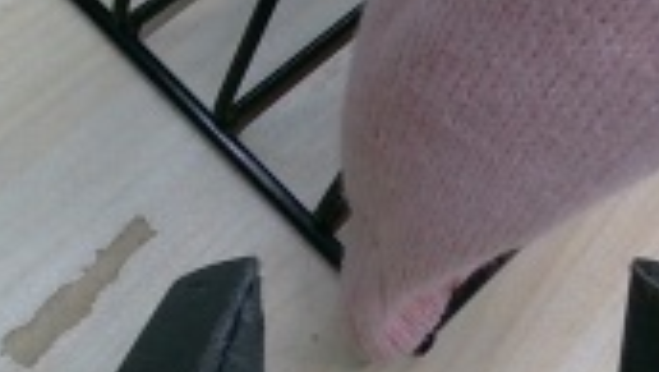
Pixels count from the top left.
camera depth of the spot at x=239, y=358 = 91 mm
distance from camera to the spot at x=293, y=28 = 201 mm
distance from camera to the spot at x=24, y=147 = 186 mm
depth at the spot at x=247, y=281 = 103 mm
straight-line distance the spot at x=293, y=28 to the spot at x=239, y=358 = 123 mm
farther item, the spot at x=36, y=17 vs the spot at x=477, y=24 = The spot at x=36, y=17
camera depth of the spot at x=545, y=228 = 104 mm
